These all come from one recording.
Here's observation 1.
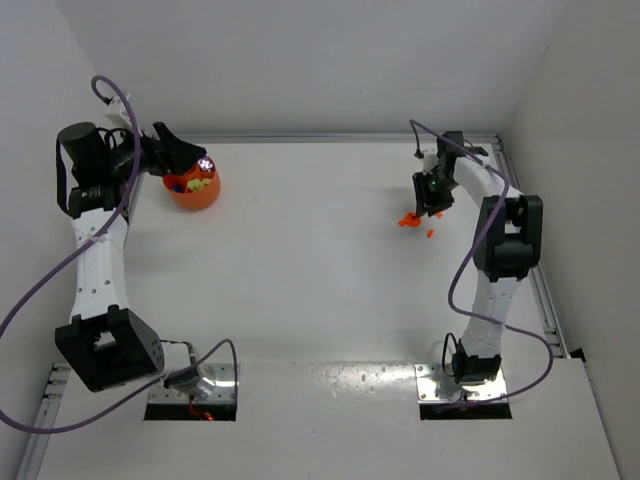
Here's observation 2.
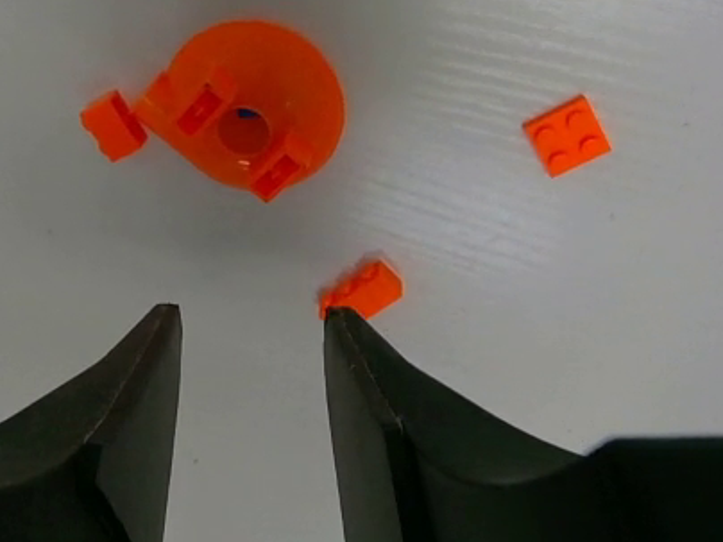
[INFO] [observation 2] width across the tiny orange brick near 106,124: 0.012m.
